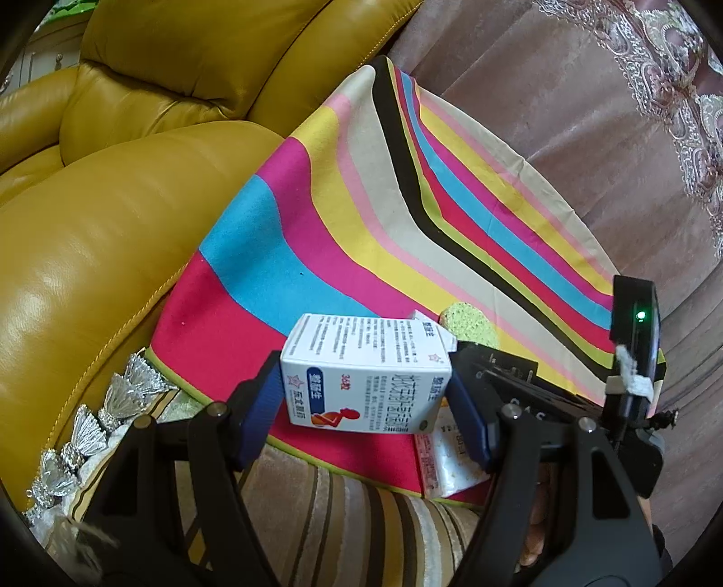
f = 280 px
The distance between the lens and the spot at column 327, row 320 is 12.8 cm.
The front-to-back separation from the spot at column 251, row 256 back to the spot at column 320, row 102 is 12.2 cm.
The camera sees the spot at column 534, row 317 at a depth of 39.0 cm.
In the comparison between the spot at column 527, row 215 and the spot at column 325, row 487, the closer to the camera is the spot at column 325, row 487.
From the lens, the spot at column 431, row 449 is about 15.6 cm away.
